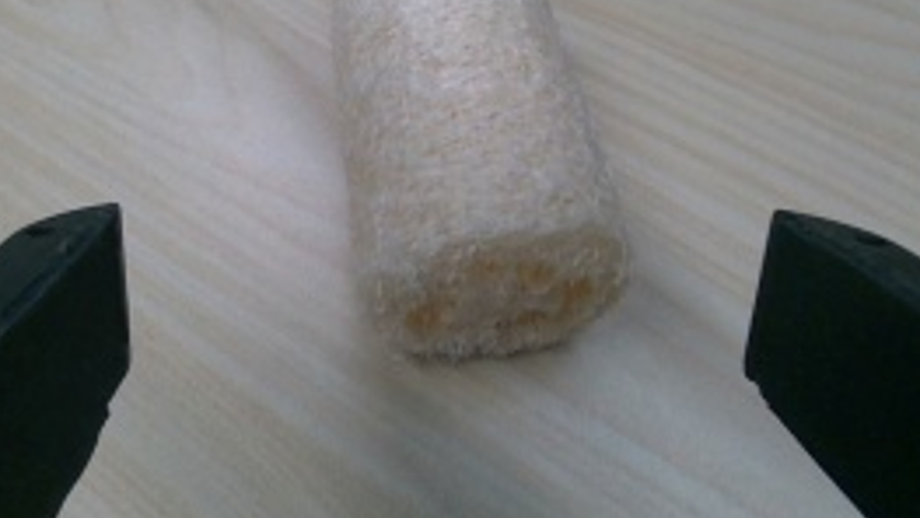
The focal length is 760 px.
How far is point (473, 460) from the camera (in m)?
0.146
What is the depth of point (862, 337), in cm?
7.5
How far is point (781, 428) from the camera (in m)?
0.148
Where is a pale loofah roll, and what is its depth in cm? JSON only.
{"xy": [491, 250], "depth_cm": 11.7}
